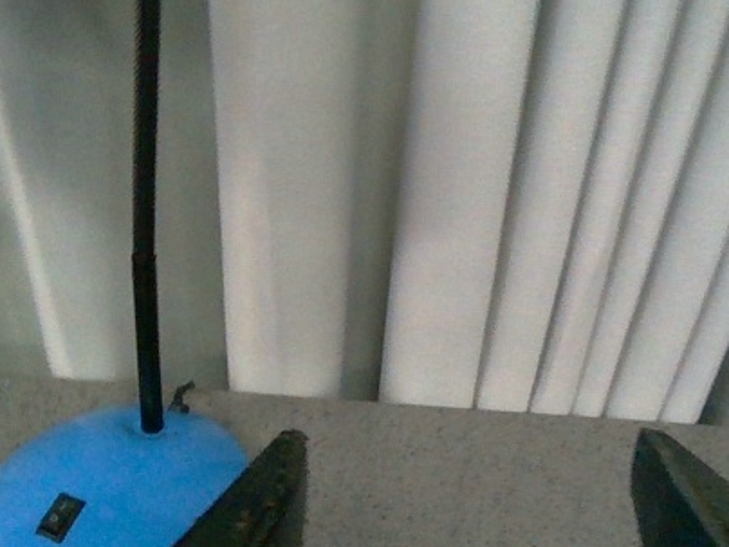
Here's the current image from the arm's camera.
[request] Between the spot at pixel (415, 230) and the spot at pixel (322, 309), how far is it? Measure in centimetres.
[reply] approximately 8.1 centimetres
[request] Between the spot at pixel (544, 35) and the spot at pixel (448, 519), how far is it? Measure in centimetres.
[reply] approximately 25.5 centimetres
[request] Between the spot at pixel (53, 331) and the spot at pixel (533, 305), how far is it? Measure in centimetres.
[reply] approximately 29.9 centimetres
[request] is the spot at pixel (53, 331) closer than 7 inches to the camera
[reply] no
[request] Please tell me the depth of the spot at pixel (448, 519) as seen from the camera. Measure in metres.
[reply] approximately 0.389 metres
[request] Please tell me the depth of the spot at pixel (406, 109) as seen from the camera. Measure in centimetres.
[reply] approximately 39.0 centimetres
